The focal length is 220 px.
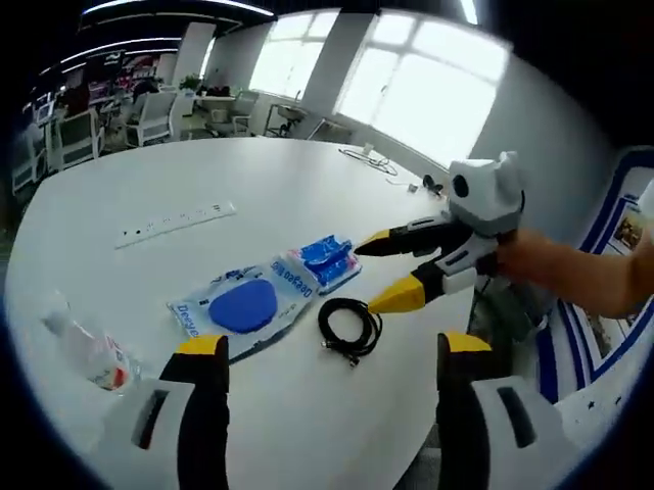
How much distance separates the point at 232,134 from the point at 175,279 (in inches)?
107.86

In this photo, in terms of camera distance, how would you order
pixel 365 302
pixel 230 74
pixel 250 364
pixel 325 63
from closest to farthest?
pixel 250 364 → pixel 365 302 → pixel 325 63 → pixel 230 74

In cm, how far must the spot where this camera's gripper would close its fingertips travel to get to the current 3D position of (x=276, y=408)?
17.9

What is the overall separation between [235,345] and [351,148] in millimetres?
1573

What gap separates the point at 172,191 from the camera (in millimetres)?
429

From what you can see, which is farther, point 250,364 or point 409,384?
point 409,384

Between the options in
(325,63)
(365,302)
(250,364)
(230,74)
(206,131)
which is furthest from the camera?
(230,74)

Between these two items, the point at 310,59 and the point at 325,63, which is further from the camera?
the point at 310,59

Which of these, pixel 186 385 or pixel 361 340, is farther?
pixel 361 340

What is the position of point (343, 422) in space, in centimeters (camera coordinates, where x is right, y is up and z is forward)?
(1.4, -23.1, 20.4)

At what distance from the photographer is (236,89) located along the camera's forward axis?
2.63 meters

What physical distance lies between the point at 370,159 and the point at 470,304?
120.5cm

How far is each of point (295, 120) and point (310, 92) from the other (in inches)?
20.00

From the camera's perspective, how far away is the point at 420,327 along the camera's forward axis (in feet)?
1.25

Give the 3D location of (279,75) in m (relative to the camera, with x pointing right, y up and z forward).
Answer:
(-0.915, 2.882, 2.787)

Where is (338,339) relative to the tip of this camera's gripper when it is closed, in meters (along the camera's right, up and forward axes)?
(0.011, -0.091, 0.167)

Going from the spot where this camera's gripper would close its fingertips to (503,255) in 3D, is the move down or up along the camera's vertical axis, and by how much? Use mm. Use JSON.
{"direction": "up", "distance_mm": 37}

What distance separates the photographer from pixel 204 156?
0.64 meters

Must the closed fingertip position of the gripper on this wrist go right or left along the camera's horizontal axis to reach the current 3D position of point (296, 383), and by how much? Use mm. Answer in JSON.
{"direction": "left", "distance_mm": 44}

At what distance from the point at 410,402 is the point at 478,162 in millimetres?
334

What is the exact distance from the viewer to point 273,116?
2733 mm

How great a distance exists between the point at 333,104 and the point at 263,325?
9.303 feet

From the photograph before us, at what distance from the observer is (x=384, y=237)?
0.23m

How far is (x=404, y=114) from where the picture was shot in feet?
6.49

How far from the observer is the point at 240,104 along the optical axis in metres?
2.36

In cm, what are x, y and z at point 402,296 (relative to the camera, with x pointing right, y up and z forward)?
(5.3, -4.1, 15.5)

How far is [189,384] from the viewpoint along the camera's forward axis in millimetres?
173
